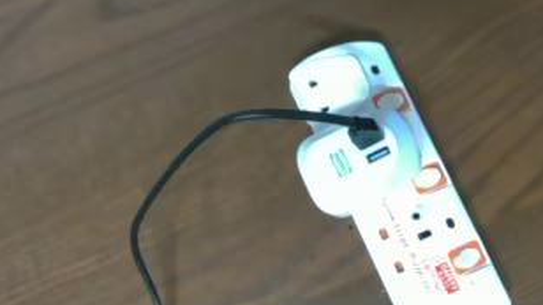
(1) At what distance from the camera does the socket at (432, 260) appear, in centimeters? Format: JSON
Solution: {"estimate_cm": 33.3}
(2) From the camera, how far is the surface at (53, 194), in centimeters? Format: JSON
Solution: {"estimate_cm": 43.6}
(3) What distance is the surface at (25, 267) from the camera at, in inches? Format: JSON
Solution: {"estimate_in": 16.9}
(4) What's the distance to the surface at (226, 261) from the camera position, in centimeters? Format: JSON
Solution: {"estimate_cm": 39.2}
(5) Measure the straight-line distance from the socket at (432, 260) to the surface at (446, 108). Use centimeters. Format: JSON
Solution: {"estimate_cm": 10.6}
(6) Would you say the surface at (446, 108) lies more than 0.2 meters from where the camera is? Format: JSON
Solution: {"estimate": true}
